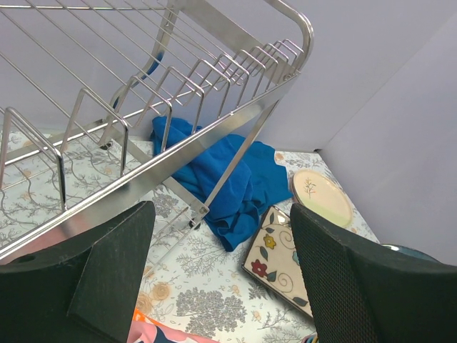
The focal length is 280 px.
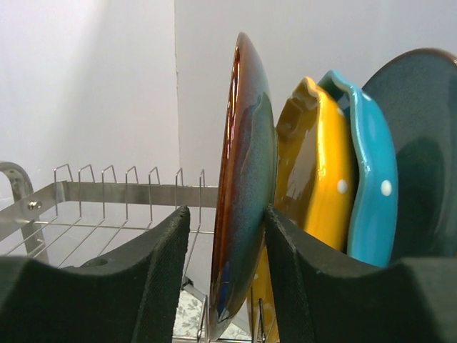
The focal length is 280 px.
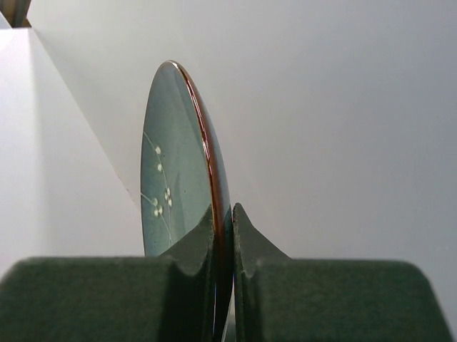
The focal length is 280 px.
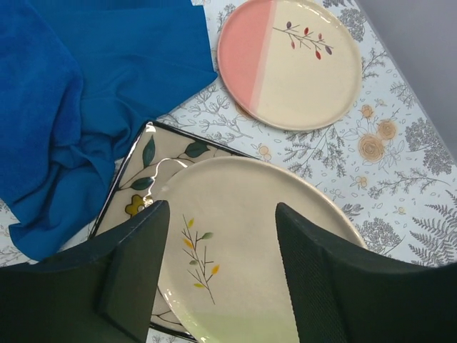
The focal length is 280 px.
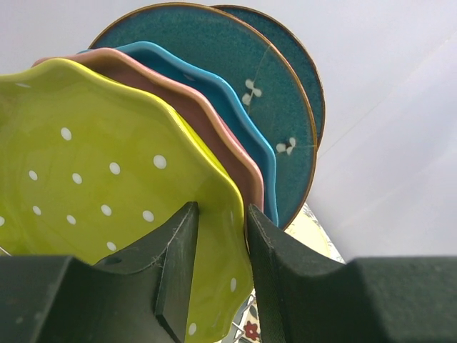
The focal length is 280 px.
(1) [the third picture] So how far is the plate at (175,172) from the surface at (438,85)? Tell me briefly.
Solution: Around 24.4cm, point to point.
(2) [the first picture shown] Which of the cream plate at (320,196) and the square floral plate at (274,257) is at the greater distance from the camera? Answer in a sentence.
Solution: The cream plate is farther.
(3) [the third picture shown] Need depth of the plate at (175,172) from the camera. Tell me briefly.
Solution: Maybe 21.8cm.
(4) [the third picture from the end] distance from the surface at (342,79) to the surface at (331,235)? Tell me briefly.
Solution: Looks like 20.9cm.
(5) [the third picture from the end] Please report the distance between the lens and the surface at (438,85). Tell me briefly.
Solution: Depth: 24.8cm.
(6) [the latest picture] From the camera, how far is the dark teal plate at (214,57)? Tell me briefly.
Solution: 20.2cm.
